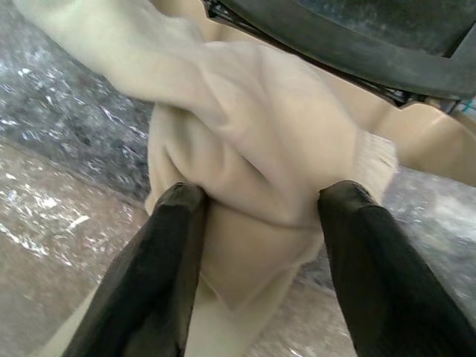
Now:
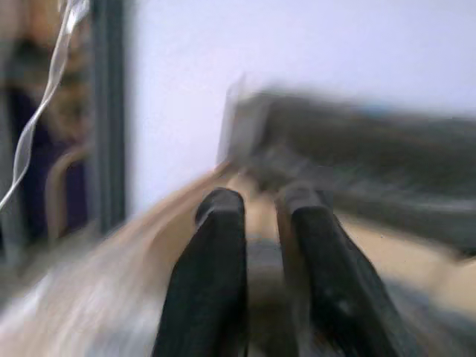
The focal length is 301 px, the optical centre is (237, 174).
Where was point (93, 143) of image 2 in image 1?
out of view
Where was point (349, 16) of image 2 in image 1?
out of view
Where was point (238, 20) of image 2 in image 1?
out of view
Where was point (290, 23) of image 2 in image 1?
out of view
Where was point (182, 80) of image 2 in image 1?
out of view
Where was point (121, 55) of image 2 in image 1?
out of view
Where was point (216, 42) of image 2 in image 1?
out of view
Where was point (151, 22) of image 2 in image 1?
out of view
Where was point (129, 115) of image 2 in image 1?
out of view
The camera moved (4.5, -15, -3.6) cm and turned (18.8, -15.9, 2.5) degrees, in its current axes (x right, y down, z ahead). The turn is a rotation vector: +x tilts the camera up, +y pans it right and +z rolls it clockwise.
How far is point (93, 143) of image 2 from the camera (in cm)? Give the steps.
In image 1: out of view, so can't triangulate
Estimated depth ≈ 71.6 cm
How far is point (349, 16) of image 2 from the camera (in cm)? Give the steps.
In image 1: out of view, so can't triangulate
Estimated depth ≈ 45.5 cm
